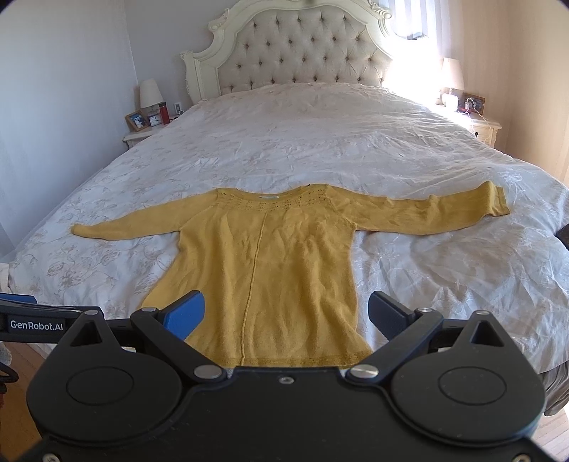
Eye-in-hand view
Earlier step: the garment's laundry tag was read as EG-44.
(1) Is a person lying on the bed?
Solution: No, nobody is lying on the bed.
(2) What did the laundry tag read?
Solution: EG-44
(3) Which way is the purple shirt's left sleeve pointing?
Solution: The shirt is mustard yellow, not purple; both its sleeves are spread out to the sides
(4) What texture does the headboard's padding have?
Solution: Button-tufted, in a diamond pattern
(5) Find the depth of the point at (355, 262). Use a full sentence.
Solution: By my estimate, the point at (355, 262) is 49.0 cm from the camera.
